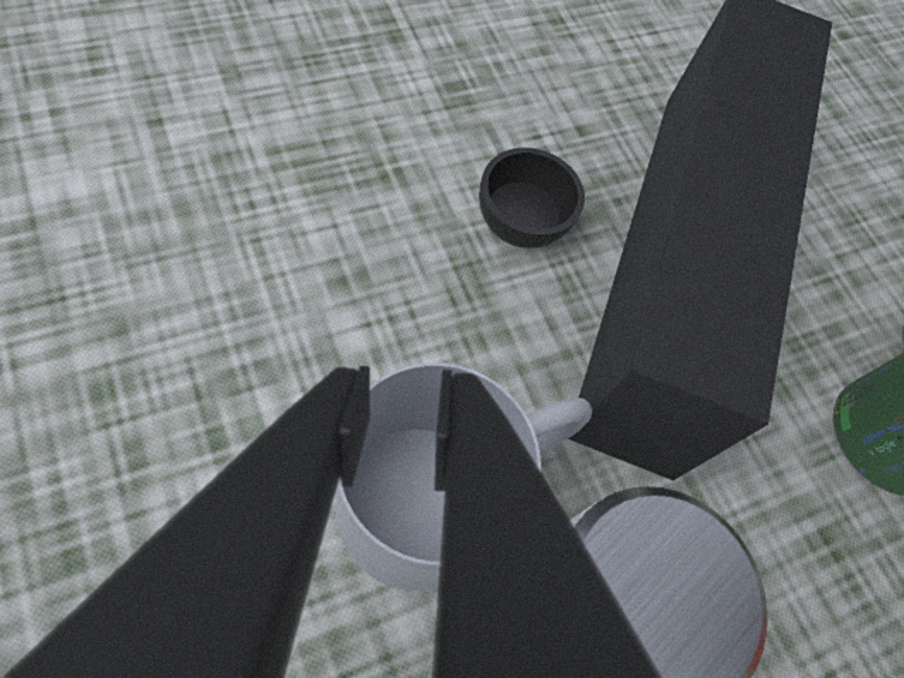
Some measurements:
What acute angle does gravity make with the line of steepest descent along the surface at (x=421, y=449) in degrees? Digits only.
90
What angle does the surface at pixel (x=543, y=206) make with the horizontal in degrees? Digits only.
0
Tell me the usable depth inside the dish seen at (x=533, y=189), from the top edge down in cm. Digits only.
2
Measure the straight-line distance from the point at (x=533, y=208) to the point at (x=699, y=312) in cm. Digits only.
15
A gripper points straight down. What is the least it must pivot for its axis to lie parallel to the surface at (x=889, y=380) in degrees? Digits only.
0
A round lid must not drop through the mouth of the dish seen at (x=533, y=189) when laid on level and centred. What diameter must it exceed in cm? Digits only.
5
